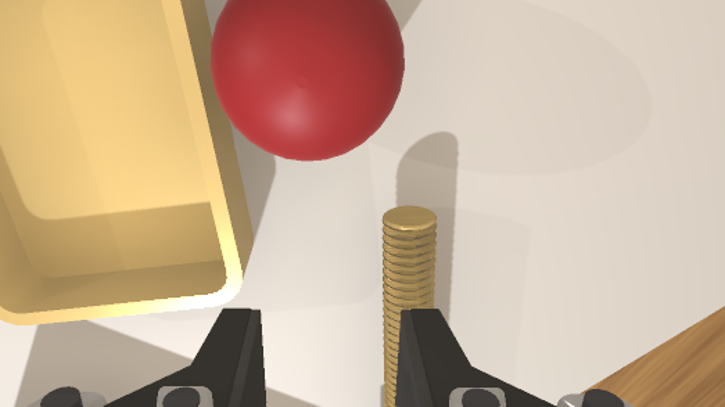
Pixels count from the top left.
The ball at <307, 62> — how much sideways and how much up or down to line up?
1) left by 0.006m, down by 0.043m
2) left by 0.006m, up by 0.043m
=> 2
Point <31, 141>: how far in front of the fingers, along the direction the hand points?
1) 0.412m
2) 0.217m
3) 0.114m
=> 3
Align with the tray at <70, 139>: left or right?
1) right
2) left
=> 2
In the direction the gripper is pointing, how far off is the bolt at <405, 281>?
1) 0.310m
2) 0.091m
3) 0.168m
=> 2
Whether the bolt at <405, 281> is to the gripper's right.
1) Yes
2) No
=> 1
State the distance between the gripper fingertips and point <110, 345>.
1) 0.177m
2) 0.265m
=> 1
